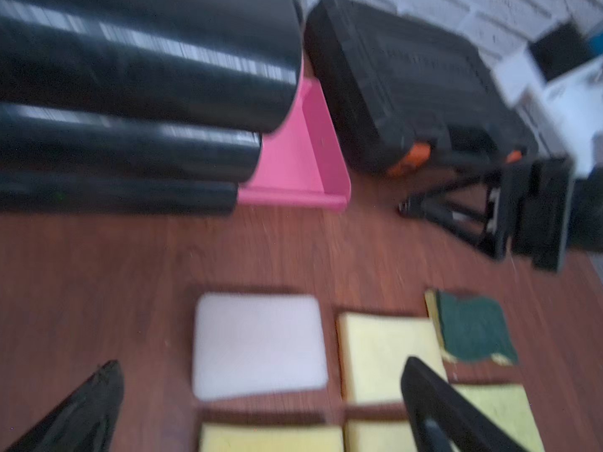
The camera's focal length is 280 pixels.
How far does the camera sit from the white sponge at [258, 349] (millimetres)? 232 mm, roughly.
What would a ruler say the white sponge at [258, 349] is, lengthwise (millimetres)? Approximately 112 mm.
